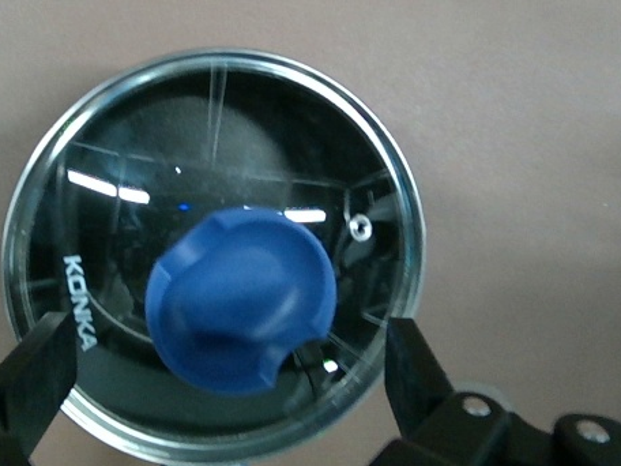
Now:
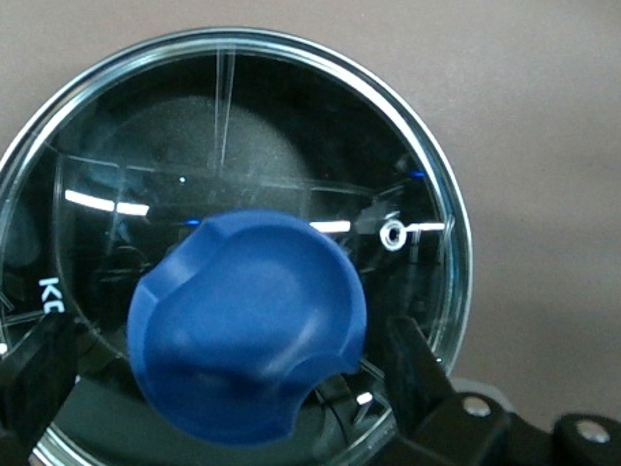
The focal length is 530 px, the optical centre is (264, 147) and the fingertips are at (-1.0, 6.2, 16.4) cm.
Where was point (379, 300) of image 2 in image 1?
[346, 281]
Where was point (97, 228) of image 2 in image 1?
[108, 211]
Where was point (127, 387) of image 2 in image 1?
[127, 351]
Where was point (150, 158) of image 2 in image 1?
[150, 150]
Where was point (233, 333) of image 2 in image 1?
[228, 305]
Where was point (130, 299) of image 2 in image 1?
[148, 275]
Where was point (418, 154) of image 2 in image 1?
[385, 161]
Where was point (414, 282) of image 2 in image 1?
[377, 267]
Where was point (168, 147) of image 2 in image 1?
[165, 141]
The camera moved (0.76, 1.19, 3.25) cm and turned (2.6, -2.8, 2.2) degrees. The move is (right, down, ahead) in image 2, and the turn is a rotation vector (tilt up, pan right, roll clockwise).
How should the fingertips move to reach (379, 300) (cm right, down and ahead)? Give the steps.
Match in image 1: (346, 281)
Lens distortion: small
With the camera's turn undone = (346, 281) rotated by (-2.6, 2.8, -2.2) degrees = (380, 304)
Shift in y = 304 - 300 = 4 px, too small to triangulate
Depth ~ 20.9 cm
Right of the camera = (x - centre x) * depth / focal length = (379 - 264) * 20.9 / 530 = 4.5 cm
Down from the camera = (y - centre y) * depth / focal length = (300 - 147) * 20.9 / 530 = 6.0 cm
From the fingertips = (right, down, depth) - fingertips = (4.5, 6.0, 20.9) - (-1.0, 6.2, 16.4) = (5.5, -0.2, 4.5) cm
If I closed now, would that point be between the fingertips? no
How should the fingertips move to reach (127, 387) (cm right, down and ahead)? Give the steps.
Match in image 1: (127, 351)
Lens distortion: small
With the camera's turn undone = (127, 351) rotated by (-2.6, 2.8, -2.2) degrees = (160, 381)
Shift in x = 160 - 127 = 33 px
Pixels from centre = 160 - 264 = -104 px
Depth = (focal length * move right - pixels from centre * move ahead) / shift = (530 * 0.76 - (-104) * 3.25) / 33 = (402.8 - (-338)) / 33 = 740.8 / 33 = 22.4 cm
Right of the camera = (x - centre x) * depth / focal length = (127 - 264) * 22.4 / 530 = -5.8 cm
Down from the camera = (y - centre y) * depth / focal length = (387 - 147) * 22.4 / 530 = 10.1 cm
From the fingertips = (right, down, depth) - fingertips = (-5.8, 10.1, 22.4) - (-1.0, 6.2, 16.4) = (-4.8, 3.9, 6.0) cm
If I closed now, would that point be between the fingertips? no
